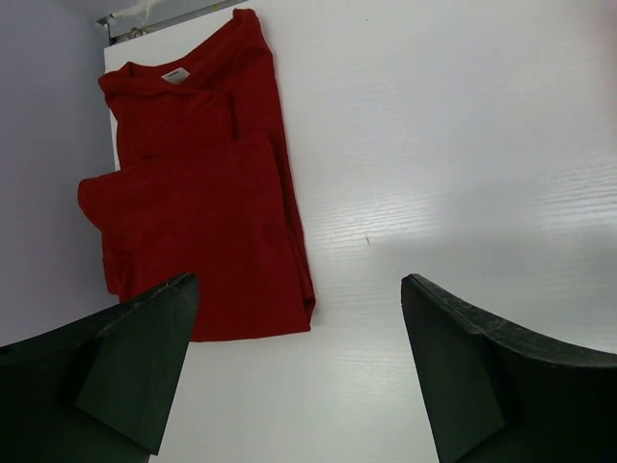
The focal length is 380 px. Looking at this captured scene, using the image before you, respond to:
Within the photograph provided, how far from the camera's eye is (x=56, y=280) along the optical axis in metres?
0.376

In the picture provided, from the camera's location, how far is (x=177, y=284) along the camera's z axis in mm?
132

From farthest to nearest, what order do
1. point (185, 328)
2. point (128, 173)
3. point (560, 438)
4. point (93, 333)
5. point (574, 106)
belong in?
point (128, 173) → point (574, 106) → point (185, 328) → point (93, 333) → point (560, 438)

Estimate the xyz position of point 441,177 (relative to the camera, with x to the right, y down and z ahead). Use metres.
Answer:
(0.108, -0.049, 0.314)

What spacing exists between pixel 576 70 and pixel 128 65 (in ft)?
1.379

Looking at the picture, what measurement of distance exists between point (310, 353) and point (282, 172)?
0.569 feet

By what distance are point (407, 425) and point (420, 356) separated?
0.820 feet

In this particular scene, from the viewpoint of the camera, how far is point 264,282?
13.47 inches

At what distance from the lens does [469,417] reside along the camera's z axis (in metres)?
0.086

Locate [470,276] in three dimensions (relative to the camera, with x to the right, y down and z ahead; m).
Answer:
(0.131, 0.032, 0.309)

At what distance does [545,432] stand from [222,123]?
1.156ft

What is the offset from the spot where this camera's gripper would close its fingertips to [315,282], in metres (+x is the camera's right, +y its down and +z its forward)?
(0.010, 0.026, 0.204)

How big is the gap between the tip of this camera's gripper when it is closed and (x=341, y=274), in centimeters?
20.0

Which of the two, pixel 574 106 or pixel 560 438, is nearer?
pixel 560 438

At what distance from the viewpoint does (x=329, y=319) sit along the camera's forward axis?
351mm

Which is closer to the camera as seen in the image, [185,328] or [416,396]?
[185,328]

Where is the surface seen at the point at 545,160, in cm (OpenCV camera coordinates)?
(18.0, -5.9, 28.8)

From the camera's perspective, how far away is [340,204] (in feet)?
1.126

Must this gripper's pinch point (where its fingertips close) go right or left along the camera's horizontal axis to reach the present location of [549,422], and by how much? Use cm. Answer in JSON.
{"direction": "right", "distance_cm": 4.3}

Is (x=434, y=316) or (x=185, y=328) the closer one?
(x=434, y=316)

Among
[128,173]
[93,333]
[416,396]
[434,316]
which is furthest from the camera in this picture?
[128,173]

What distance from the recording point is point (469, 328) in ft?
0.290

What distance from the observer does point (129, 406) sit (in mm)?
97

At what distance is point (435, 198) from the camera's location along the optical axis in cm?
31.6

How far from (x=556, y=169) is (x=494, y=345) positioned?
268 mm

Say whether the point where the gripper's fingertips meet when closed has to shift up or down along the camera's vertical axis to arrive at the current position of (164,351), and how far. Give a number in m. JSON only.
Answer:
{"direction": "down", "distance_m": 0.020}

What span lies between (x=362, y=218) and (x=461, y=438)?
256 millimetres
